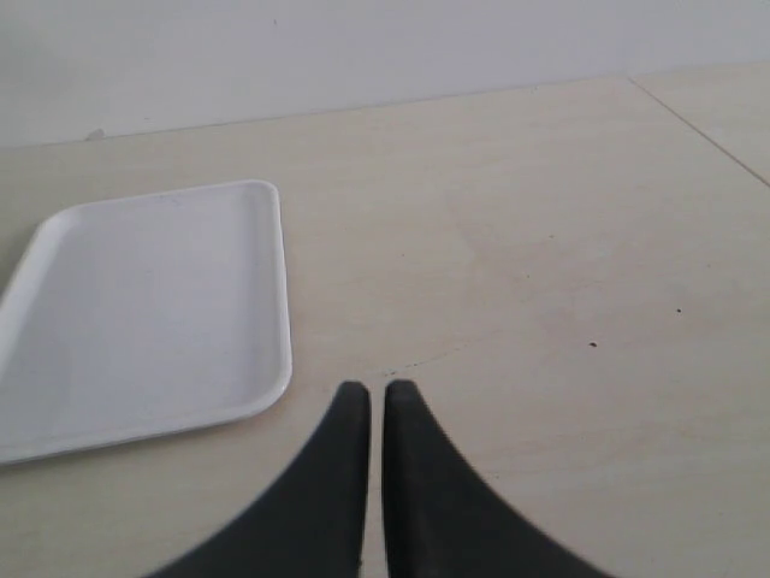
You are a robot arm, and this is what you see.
- L/R of the tray at (143, 314) w.r.t. gripper: left
- gripper approach distance the tray at (143, 314): 26.1 centimeters
